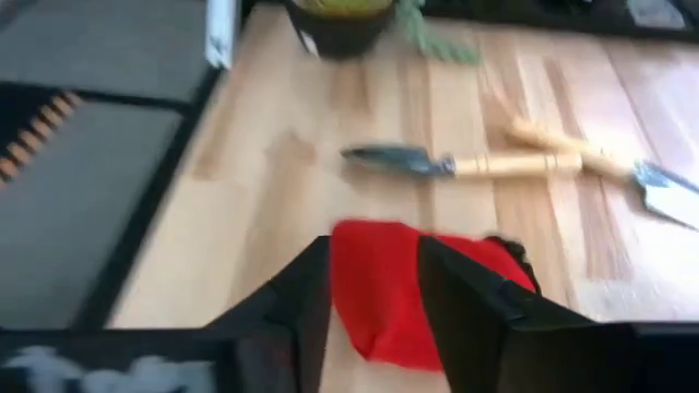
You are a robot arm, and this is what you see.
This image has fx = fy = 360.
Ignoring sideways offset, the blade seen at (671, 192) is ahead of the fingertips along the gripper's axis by 0.151 m.
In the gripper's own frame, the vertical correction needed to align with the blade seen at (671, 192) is 0.036 m down.
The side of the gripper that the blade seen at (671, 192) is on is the right.
